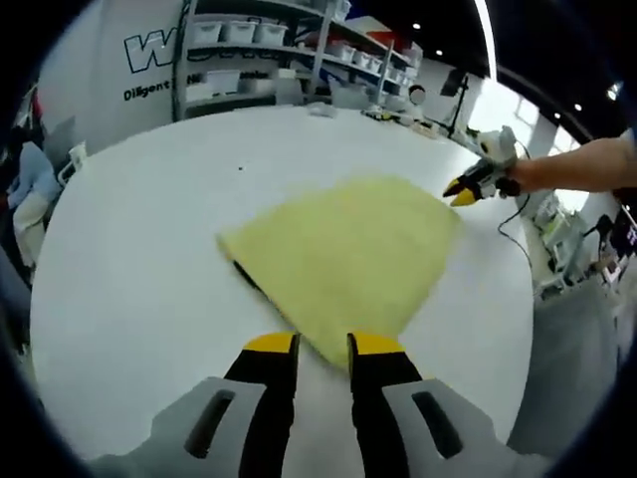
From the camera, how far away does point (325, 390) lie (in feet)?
0.441

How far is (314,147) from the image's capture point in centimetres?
49.8

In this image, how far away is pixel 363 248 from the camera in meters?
0.257

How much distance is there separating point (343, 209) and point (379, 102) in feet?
11.900

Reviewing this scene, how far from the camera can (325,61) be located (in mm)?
2269

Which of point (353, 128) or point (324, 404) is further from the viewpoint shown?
point (353, 128)

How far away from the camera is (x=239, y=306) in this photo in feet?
0.575

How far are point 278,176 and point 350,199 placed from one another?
134 millimetres

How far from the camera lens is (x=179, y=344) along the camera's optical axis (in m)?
0.133

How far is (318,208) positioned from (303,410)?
248mm

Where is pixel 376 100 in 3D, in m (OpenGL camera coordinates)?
(0.896, 2.290, -2.887)

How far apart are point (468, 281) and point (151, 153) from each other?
2.351ft

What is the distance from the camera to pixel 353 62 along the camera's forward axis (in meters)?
2.171

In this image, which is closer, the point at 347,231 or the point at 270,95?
the point at 347,231

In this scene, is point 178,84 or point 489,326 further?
point 178,84

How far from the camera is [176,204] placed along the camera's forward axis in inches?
10.12

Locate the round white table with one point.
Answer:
[140, 259]

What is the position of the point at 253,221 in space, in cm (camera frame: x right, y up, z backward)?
(-8.8, 2.1, -25.9)
